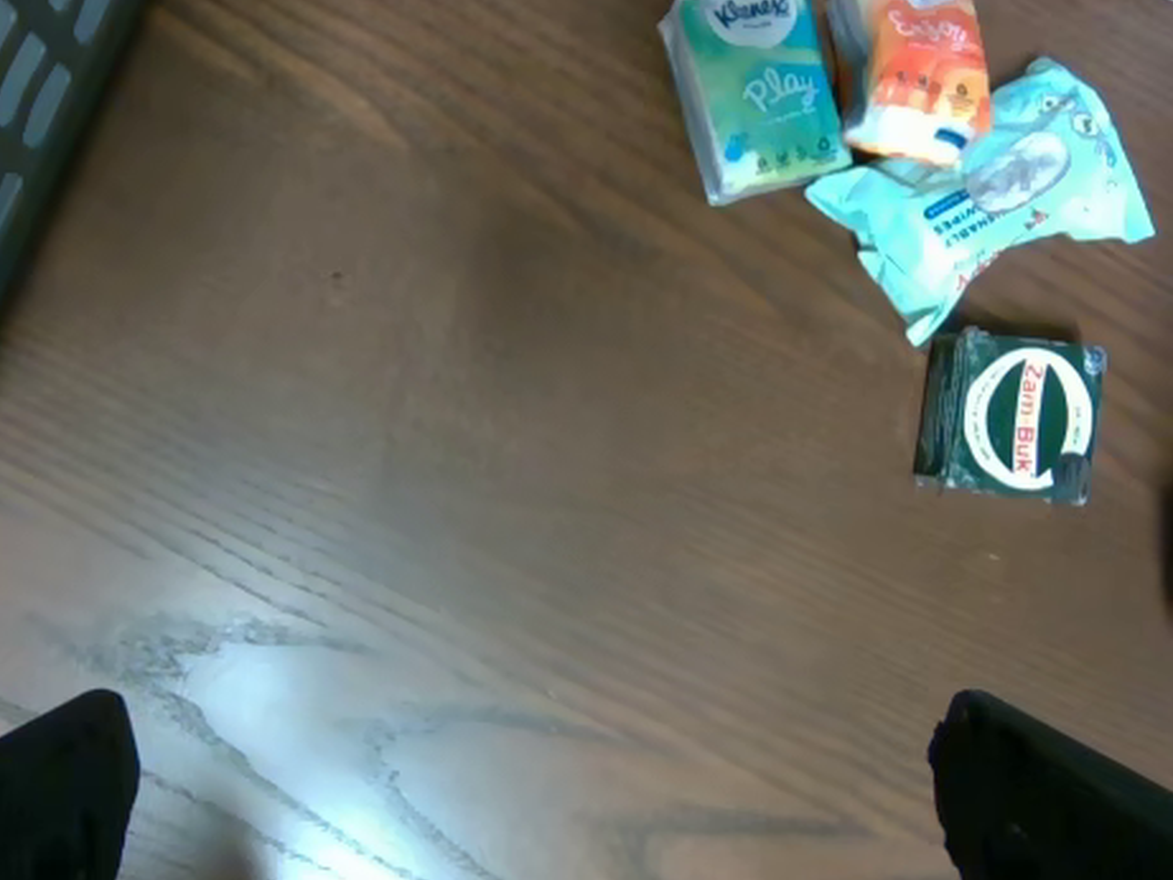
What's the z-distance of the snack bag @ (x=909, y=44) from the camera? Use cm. 28.8 cm from the camera.
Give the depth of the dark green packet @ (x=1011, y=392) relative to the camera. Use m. The camera is 0.322 m from the dark green packet @ (x=1011, y=392).
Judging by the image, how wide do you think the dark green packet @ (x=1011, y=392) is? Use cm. I'd say 6.5 cm.
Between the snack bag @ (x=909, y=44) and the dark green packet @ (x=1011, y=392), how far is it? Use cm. Best guess: 13.7 cm.
